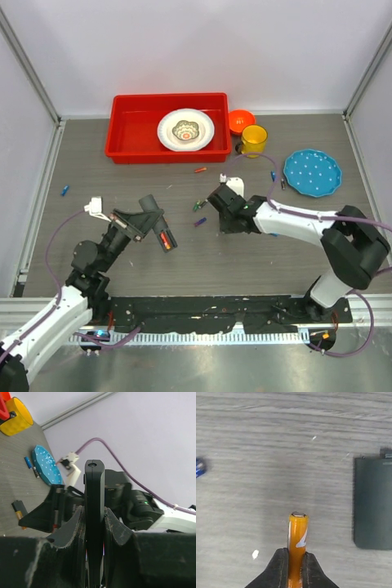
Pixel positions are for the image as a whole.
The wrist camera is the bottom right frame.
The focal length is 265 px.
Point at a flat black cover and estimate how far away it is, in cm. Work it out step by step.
Pixel: (386, 501)
Endpoints: (387, 550), (388, 448)
Span in the image = sqrt((388 - 387)**2 + (550 - 448)**2) = 102 px
Physical span ~ 6.1 cm
Depth = focal length * physical span / span in the image = 265 * 6.1 / 102 = 15.8 cm
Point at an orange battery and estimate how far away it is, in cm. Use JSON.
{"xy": [298, 541], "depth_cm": 13.5}
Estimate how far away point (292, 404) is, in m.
0.145
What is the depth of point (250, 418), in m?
0.149
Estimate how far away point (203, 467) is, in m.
0.157
